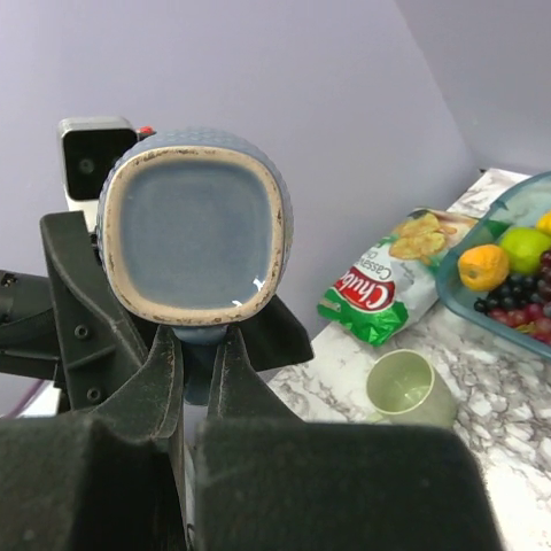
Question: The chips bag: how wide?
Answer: 12.0 centimeters

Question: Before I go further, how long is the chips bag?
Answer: 23.9 centimeters

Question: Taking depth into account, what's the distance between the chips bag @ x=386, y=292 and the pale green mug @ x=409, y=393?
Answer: 14.3 centimeters

